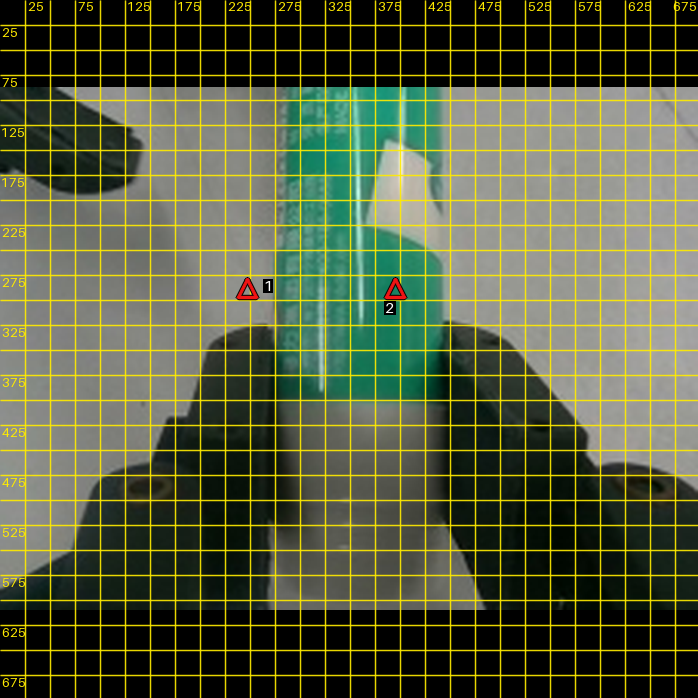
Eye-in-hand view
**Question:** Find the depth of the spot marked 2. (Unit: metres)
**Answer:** 0.075

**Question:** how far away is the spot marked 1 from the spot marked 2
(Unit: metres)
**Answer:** 0.079

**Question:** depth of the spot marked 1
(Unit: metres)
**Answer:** 0.149

